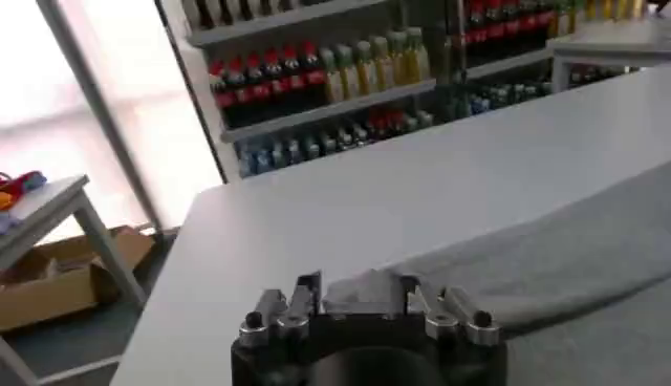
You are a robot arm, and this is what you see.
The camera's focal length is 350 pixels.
**Of point (429, 27) and point (136, 147), is the latter farther from the camera?
(A) Yes
(B) No**
A

**Depth estimate for point (366, 56), please.
(A) 1.3 meters
(B) 1.9 meters**
A

**I'd like the distance from the camera to point (56, 68).
(A) 4.1 meters
(B) 1.1 meters
(C) 2.7 meters
(D) 1.7 meters**
D

**please estimate depth for point (243, 195)
(A) 0.3 meters
(B) 0.6 meters**
B

**Tell me how far into the scene point (120, 218) sits, measured from the camera.
(A) 2.1 meters
(B) 1.3 meters**
A

